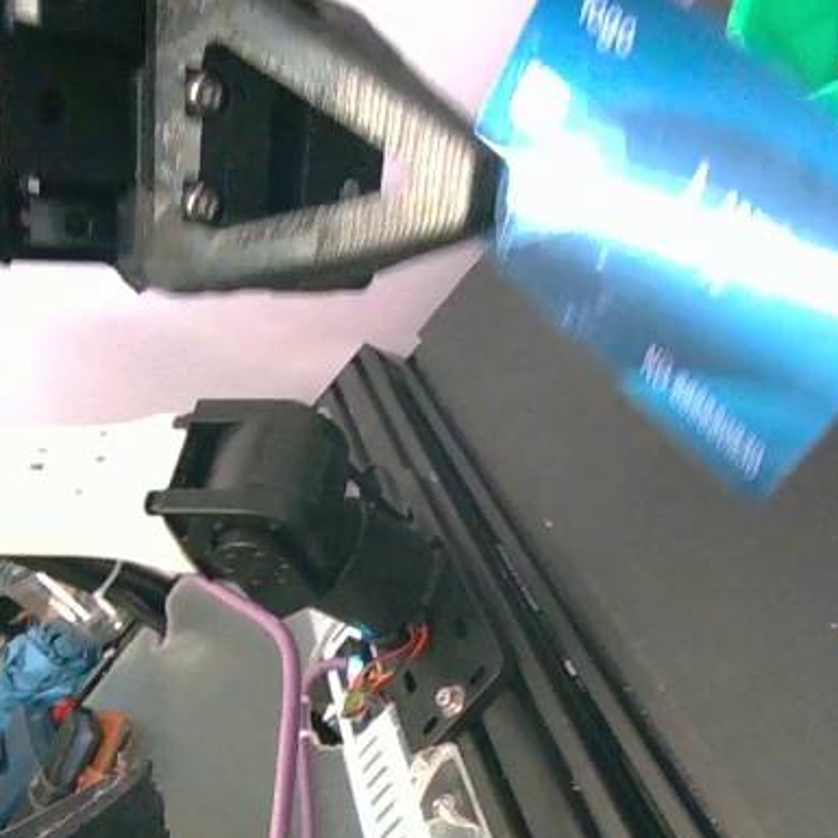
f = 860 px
So in this frame, is the gripper off to the right or the left of the blue credit card @ (749, 255)?
Left.
Would the gripper's fingertips pass the blue credit card @ (749, 255) on a forward move of 2.6 cm? Write 1 for yes and 0 for no.
0
